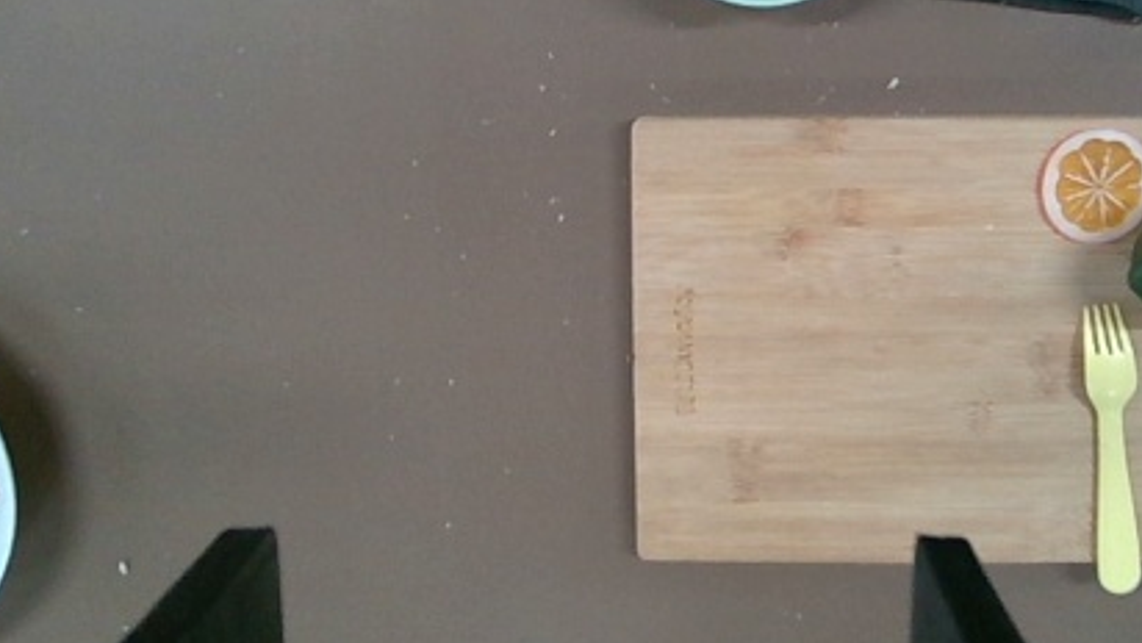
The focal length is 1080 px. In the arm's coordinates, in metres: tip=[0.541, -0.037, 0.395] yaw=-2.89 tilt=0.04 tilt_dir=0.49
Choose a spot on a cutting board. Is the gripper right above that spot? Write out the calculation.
Cutting board: pixel (949, 331)
Going straight down, the gripper lands at: (678, 194)
Error right in the image ≈ 0.138 m
Error up in the image ≈ -0.073 m
Image right, in the arm's axes = (cos(yaw), sin(yaw)) = (cos(-2.89), sin(-2.89)) = (-0.969, -0.249)
Image up, in the arm's axes = (-sin(yaw), cos(yaw)) = (0.249, -0.969)
Move = error right × image right + error up × image up = 0.138 × (-0.969, -0.249) + (-0.073) × (0.249, -0.969) = (-0.152, 0.036) m
Target = tip + move = (0.541, -0.037) + (-0.152, 0.036) = (0.389, -0.001) m
Distance to move = √((-0.152)² + 0.036²) = 0.156 m
Lined up (within 0.02 m)? 0.156 ≥ 0.02, so no
